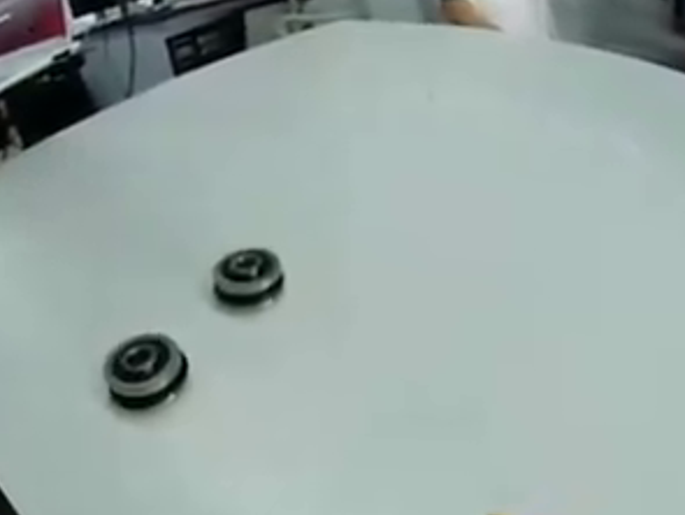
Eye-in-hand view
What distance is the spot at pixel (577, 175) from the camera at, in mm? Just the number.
417
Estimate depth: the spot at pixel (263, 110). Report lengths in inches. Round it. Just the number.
24
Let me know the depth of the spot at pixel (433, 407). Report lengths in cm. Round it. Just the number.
23
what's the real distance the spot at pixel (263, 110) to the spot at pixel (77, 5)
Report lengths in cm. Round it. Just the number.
234
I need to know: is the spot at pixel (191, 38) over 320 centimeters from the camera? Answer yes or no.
no
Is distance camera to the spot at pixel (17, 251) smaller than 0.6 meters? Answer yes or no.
yes
